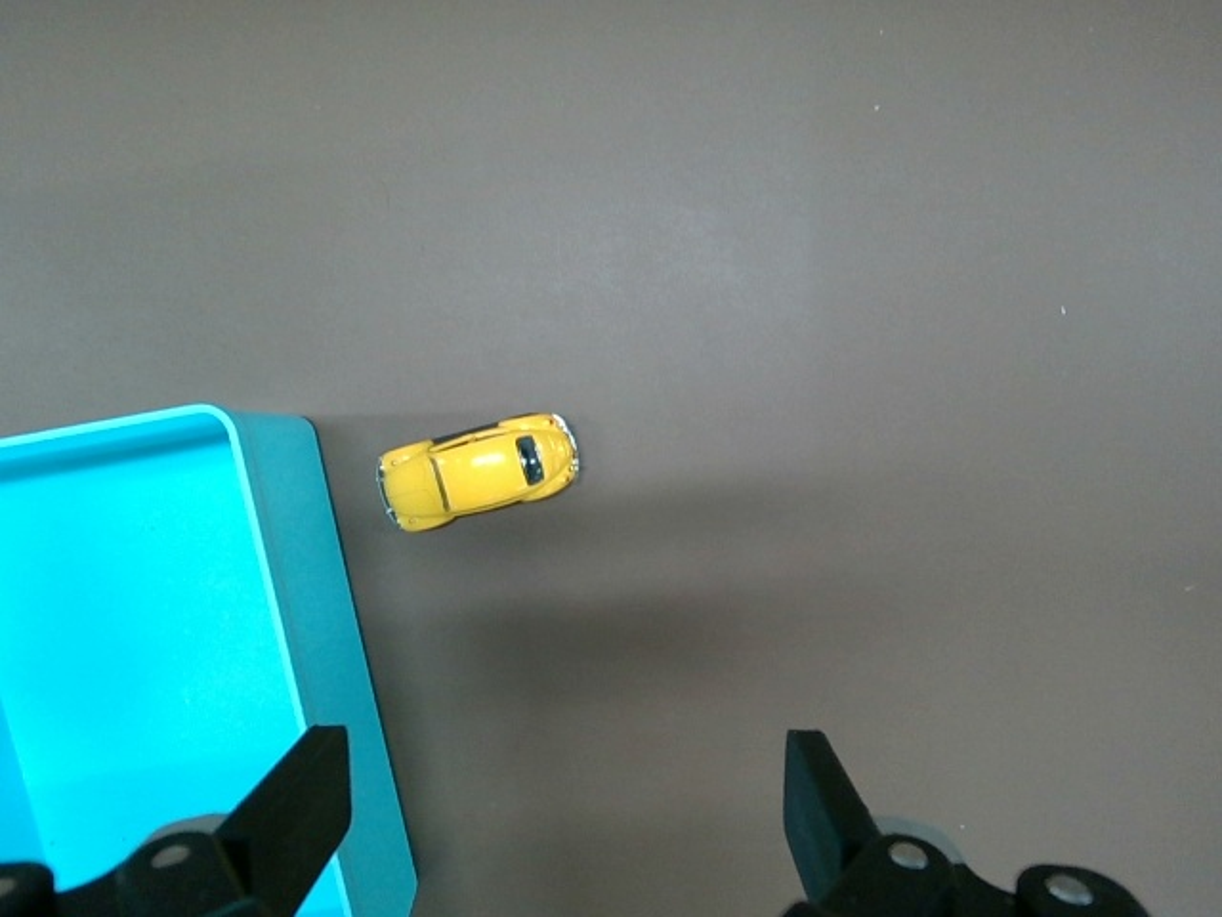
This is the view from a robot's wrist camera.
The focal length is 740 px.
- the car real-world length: 0.111 m.
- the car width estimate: 0.044 m.
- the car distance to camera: 0.392 m.
